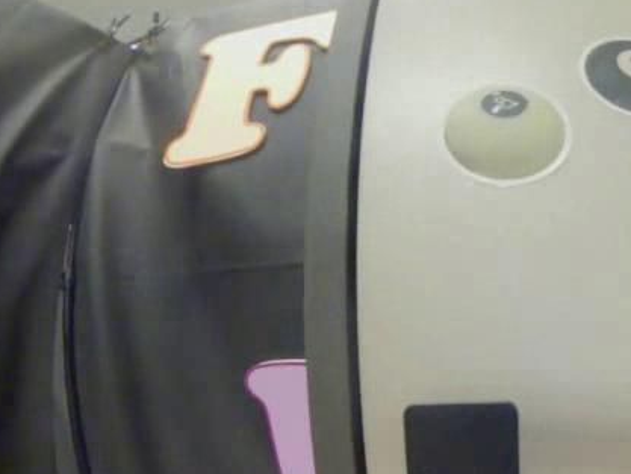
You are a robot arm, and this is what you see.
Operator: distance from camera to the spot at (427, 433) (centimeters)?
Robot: about 12.9 centimeters
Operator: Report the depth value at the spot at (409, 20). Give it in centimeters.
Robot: about 19.0 centimeters
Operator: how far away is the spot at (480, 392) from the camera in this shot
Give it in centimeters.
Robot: about 13.2 centimeters
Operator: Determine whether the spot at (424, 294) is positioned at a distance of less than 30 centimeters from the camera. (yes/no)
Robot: yes
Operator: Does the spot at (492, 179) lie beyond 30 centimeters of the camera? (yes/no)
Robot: no
